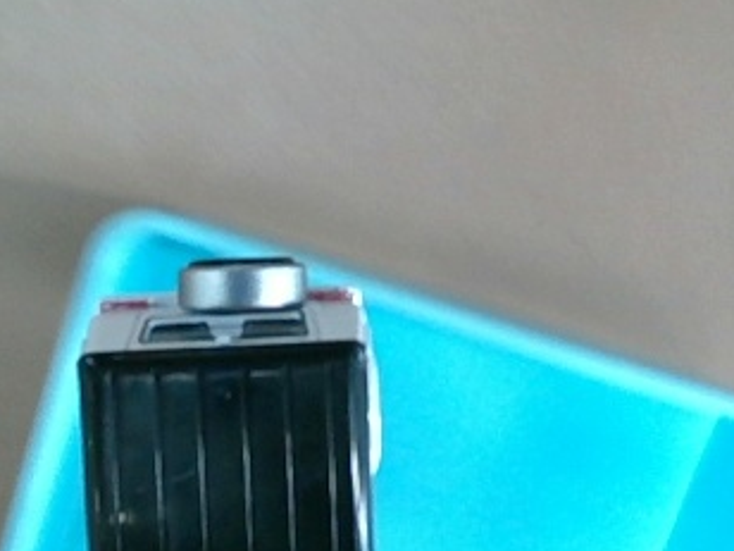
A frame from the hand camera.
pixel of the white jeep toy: [232, 542]
